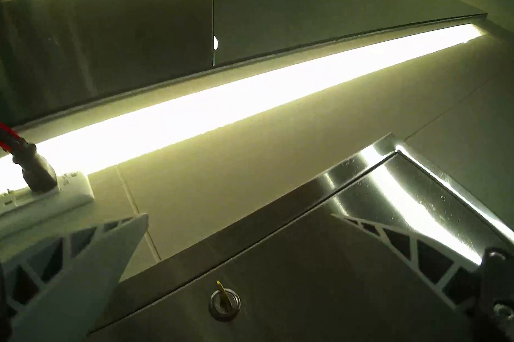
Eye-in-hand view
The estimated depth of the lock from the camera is 7 inches.
